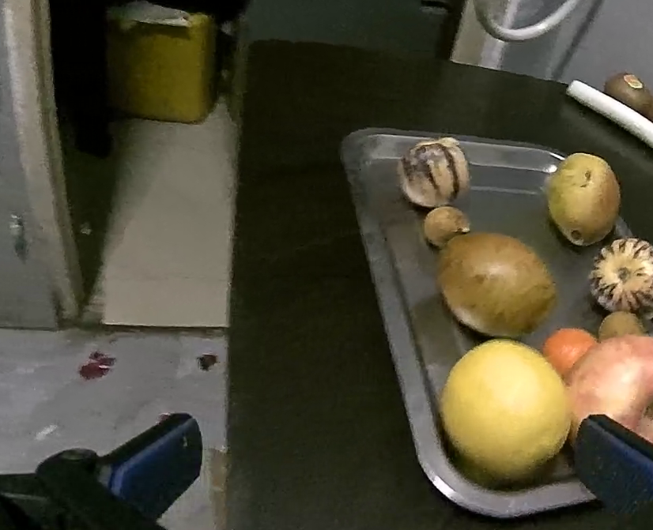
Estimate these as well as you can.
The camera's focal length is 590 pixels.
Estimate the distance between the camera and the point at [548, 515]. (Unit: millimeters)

242 mm

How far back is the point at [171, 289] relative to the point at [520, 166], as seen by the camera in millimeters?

860 mm

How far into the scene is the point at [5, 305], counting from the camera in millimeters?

1149 mm

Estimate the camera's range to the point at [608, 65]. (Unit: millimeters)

726 mm

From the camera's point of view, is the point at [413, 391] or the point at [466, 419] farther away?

the point at [413, 391]

